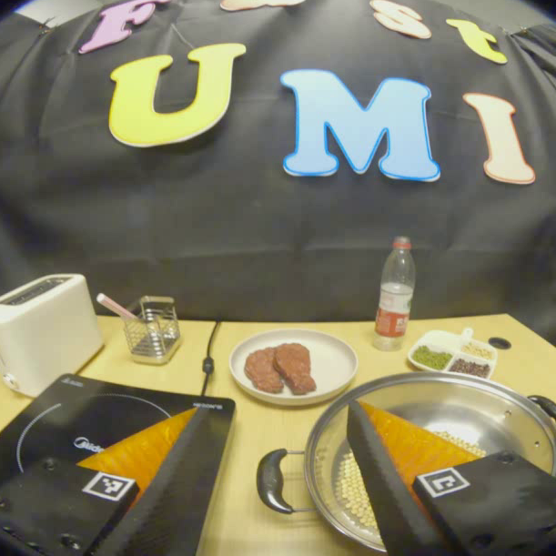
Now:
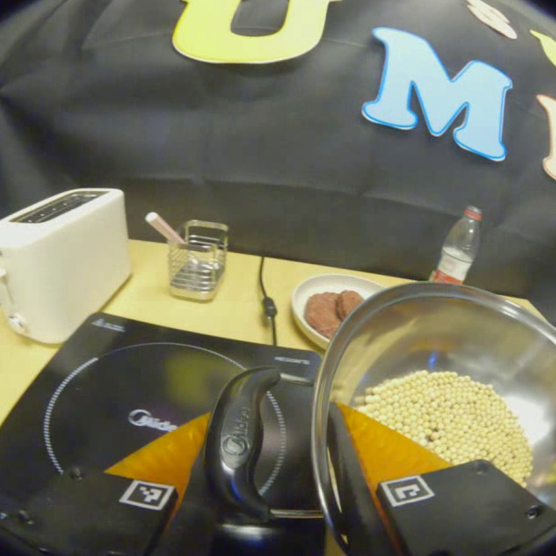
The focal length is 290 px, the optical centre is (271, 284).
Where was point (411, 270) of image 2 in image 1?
[360, 313]
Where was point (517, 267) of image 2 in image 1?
[482, 284]
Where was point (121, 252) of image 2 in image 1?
[91, 326]
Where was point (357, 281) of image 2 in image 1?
[301, 333]
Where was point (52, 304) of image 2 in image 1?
[34, 367]
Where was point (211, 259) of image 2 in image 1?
[165, 329]
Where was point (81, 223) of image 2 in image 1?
[51, 303]
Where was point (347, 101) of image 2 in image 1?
[268, 159]
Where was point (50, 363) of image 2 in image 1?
[27, 408]
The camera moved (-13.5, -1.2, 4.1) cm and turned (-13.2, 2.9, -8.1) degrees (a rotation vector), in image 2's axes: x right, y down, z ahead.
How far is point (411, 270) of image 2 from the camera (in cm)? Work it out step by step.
Match in image 1: (360, 313)
Lens distortion: too large to triangulate
Depth by eye: about 63.0 cm
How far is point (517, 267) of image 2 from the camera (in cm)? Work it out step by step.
Match in image 1: (482, 284)
Lens distortion: too large to triangulate
Depth by eye: about 58.4 cm
